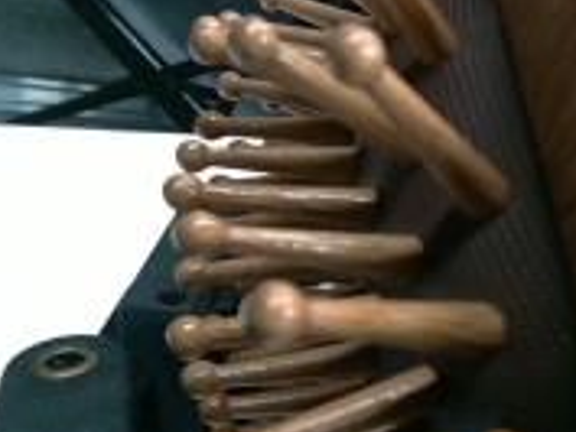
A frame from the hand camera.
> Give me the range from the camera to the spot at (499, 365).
Around 0.065 metres.
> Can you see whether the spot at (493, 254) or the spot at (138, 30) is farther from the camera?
The spot at (138, 30).
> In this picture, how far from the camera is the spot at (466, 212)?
Close to 0.069 metres.
